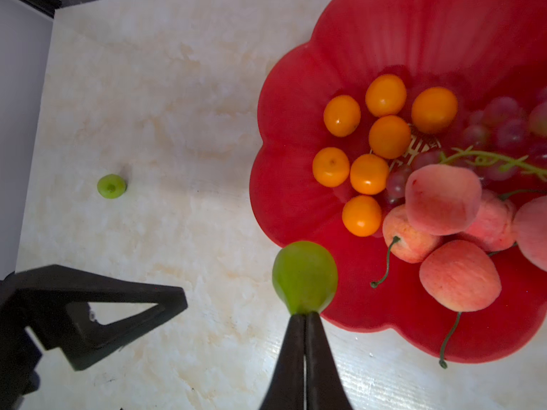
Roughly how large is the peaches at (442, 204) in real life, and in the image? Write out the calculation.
Actual span ≈ 3.9 cm
Edges: (442, 235), (444, 164)
Apparent span = √((444 - 442)² + (235 - 164)²) = 71 px
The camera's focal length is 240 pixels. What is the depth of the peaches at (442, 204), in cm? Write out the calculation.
Distance from the camera = focal length × actual span / apparent span = 240 × 3.9 / 71 = 13.2 cm
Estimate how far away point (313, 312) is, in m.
0.09
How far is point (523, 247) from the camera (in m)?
0.14
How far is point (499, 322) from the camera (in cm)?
14.5
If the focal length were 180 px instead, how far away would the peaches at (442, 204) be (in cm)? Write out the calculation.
Distance from the camera = focal length × actual span / apparent span = 180 × 3.9 / 71 = 9.9 cm
